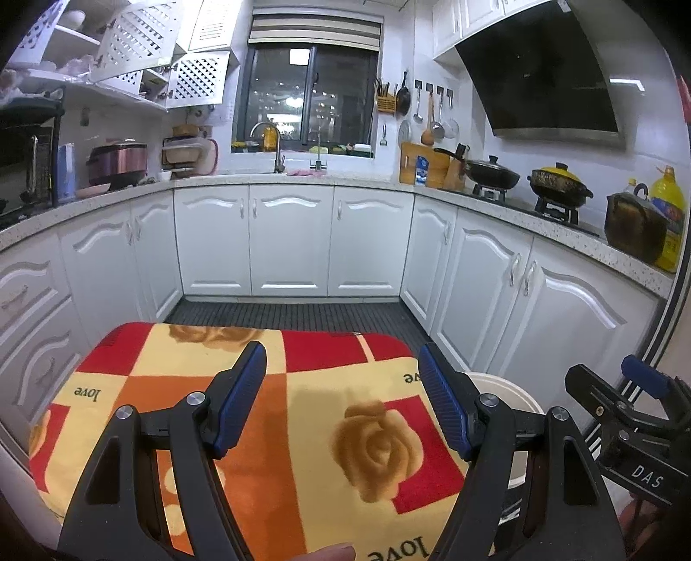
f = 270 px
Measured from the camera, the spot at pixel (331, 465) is twenty-three centimetres away.
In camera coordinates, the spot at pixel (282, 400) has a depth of thirty-two centimetres.
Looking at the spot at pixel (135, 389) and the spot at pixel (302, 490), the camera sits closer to the spot at pixel (302, 490).
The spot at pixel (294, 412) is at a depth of thirty centimetres.
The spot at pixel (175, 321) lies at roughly one hundred twenty-seven centimetres from the camera.
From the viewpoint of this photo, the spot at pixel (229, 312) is one hundred forty-four centimetres away.
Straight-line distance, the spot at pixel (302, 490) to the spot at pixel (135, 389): twenty-seven centimetres.
